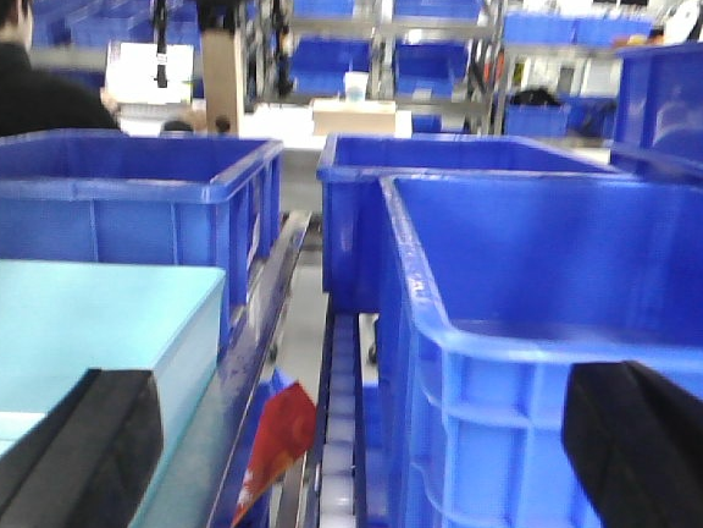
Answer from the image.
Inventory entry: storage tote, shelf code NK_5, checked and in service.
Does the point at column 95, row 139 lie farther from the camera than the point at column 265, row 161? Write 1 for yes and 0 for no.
1

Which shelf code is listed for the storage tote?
The shelf code listed is NK_5.

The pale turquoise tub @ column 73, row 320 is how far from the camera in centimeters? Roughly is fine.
45 cm

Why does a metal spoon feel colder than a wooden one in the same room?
Metal conducts heat away from your hand faster than wood does.

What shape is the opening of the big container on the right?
It is roughly rectangular with rounded corners.

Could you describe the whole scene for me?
The view looks between plastic containers in what seems to be an industrial or warehouse space, with a metal rail or conveyor running away from the camera. Something red sits low in the gap between the containers. Farther back, the background is blurry, with racks holding more blue containers and someone in dark clothing at the left edge.

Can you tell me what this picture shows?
It shows several plastic containers, mostly blue, close to a metal conveyor or rail, with dark gripper fingers at the bottom corners.

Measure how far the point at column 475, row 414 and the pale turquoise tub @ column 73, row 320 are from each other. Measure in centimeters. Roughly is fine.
33 cm

